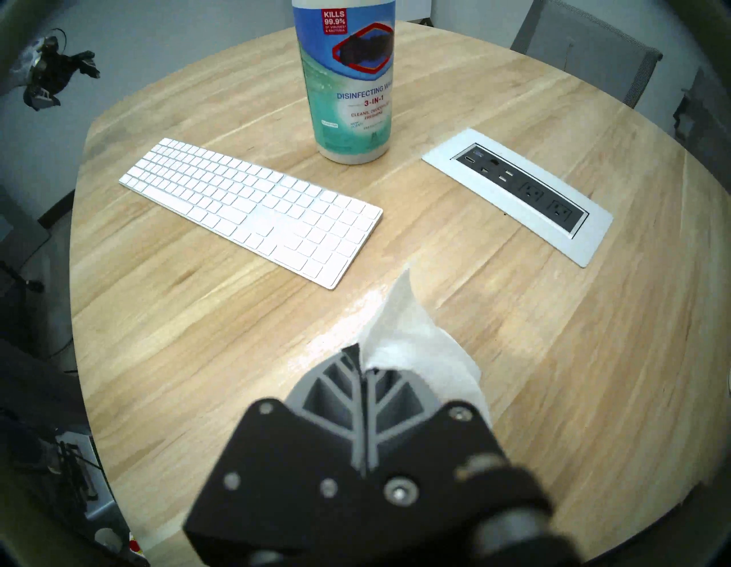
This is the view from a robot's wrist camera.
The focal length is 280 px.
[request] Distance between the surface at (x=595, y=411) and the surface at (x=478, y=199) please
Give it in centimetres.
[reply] I get 25.8 centimetres.
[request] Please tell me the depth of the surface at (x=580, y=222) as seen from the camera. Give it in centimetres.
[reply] Its depth is about 31.1 centimetres.
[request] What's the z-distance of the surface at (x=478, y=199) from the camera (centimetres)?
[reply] Maybe 33.5 centimetres.
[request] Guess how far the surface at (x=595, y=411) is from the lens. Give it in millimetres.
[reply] Depth: 205 millimetres.
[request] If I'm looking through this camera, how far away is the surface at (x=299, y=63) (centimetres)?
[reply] Roughly 57.6 centimetres.
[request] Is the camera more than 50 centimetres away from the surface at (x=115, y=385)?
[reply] no
